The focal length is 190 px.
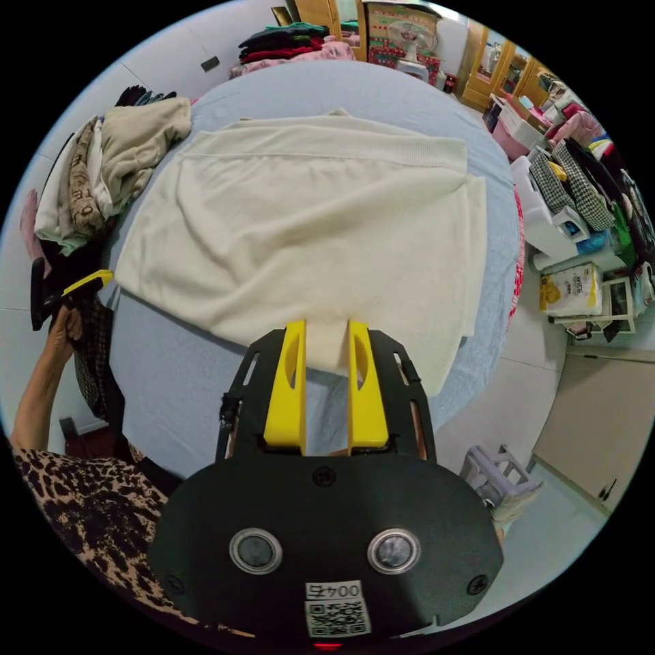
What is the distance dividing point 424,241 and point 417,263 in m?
0.032

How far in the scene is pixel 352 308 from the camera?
19.0 cm

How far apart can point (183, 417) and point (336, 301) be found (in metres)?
0.292

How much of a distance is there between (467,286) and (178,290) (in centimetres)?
35.8

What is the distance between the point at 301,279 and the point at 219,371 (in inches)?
6.17

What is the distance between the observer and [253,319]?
0.199 meters

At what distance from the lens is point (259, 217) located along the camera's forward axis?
20.0cm

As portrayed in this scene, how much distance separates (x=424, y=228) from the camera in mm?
189

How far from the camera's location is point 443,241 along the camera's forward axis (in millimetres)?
186

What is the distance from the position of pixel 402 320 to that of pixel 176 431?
1.247 feet

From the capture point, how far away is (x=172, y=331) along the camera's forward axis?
22.9cm

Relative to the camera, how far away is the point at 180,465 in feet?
0.776

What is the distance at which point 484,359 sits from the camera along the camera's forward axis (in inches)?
7.23

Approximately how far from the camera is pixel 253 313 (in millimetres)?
200

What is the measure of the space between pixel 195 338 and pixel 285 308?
14.4 centimetres

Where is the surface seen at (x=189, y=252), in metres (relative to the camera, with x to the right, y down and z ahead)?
(-0.187, -0.109, 0.203)

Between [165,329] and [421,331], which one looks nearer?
[421,331]

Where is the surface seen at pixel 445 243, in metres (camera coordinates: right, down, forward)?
(0.139, -0.105, 0.186)

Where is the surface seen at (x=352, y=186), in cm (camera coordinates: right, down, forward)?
(3.1, -18.6, 19.9)
